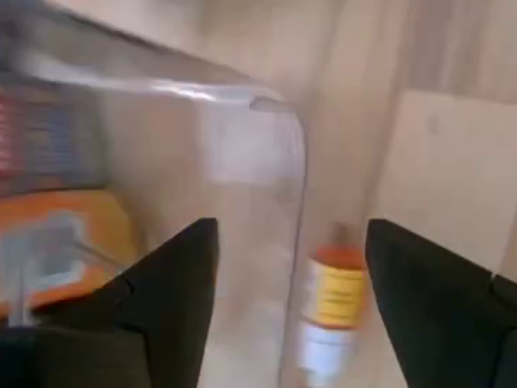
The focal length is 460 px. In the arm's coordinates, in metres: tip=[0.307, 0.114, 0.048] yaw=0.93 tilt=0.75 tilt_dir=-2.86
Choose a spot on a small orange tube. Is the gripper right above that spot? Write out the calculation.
Small orange tube: at (332, 307)
Going straight down, the gripper lands at: (380, 229)
Gap right in the picture: about -0.011 m
Gap up in the picture: about -0.025 m
Picture right, in the arm's axes = (cos(yaw), sin(yaw)) = (cos(0.93), sin(0.93)) = (0.598, 0.802)
Picture up, in the arm's axes = (-sin(yaw), cos(yaw)) = (-0.802, 0.598)
Move = gap right * picture right + gap up * picture up = -0.011 * (0.598, 0.802) + (-0.025) * (-0.802, 0.598) = (0.013, -0.024) m
Target = tip + move = (0.307, 0.114) + (0.013, -0.024) = (0.320, 0.090) m
Distance to move = sqrt(0.013^2 + (-0.024)^2) = 0.027 m
Lined up (within 0.02 m)? 0.027 >= 0.02, so no
